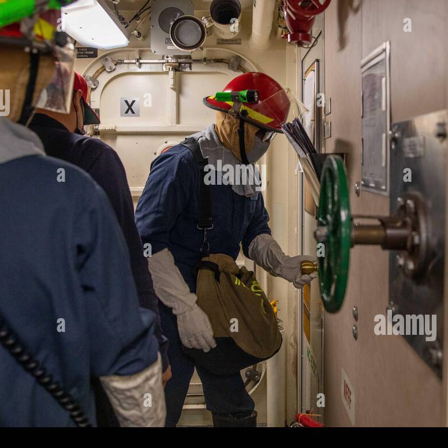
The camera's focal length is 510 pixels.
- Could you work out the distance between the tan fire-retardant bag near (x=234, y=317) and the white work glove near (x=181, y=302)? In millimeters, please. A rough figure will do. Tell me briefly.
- Straight line: 182 mm.
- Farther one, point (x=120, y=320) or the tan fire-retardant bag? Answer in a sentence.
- It's the tan fire-retardant bag.
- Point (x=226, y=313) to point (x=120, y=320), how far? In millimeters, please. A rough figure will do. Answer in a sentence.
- That's roughly 793 mm.
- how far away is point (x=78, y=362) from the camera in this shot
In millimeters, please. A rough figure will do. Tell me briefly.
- Somewhere near 770 mm.
